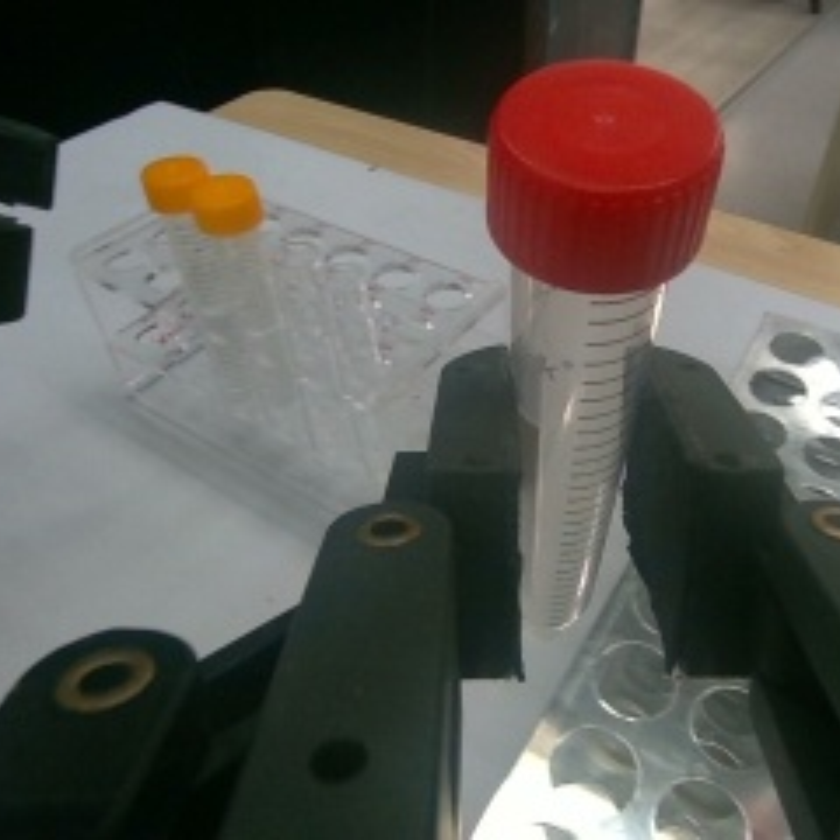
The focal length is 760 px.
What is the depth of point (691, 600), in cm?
8.3
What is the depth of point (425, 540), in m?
0.071
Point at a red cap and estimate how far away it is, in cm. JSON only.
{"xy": [603, 134], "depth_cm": 5.8}
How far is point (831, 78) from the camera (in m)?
2.564
